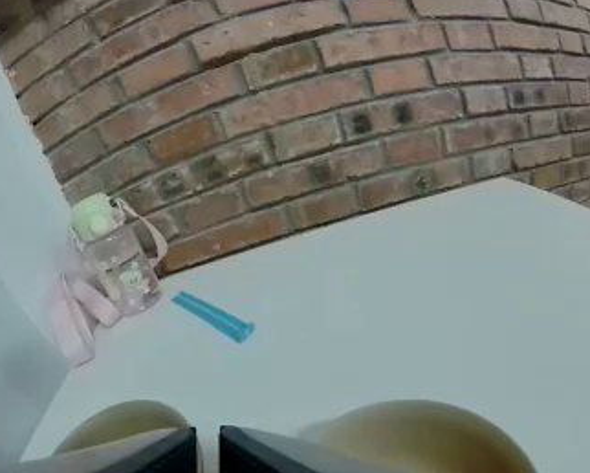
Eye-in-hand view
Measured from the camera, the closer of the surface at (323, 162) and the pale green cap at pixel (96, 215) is the pale green cap at pixel (96, 215).
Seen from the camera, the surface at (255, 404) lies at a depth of 19 cm.
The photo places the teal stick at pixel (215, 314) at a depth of 31 cm.
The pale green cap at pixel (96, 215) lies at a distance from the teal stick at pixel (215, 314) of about 21 cm.
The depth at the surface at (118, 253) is 33 cm.
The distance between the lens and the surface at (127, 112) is 37 cm.
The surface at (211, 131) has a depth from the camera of 41 cm.
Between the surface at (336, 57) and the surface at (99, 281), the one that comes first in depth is the surface at (99, 281).
